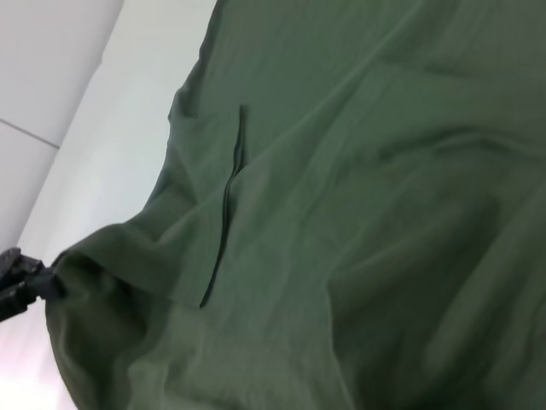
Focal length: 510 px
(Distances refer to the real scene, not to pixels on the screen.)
The spot at pixel (300, 51) and the spot at pixel (398, 225) sit about 8 inches from each other.
The additional distance from the camera to the spot at pixel (300, 51), beyond the spot at pixel (243, 299), is 3 inches.
The actual distance between the spot at pixel (406, 129) and the spot at pixel (451, 114) is close to 1 inch.
The distance between the lens and the spot at pixel (511, 240) is 9 inches.
The distance from the camera to the spot at pixel (398, 225) is 11 inches.
The spot at pixel (170, 80) and the spot at pixel (511, 240) sit about 19 inches from each other.
The z-distance from the camera to the spot at pixel (406, 129) is 12 inches.
Of the spot at pixel (170, 80) and the spot at pixel (451, 114), the shallower in depth is the spot at pixel (451, 114).
